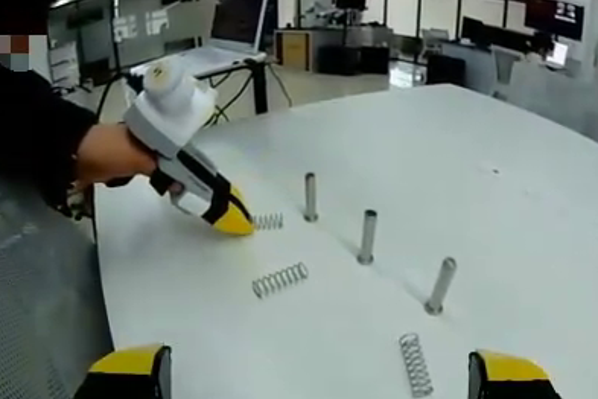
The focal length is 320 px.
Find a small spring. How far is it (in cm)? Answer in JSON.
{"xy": [294, 274], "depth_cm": 30.8}
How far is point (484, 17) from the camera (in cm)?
460.7
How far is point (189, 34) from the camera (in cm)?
499.8
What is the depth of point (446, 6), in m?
4.85
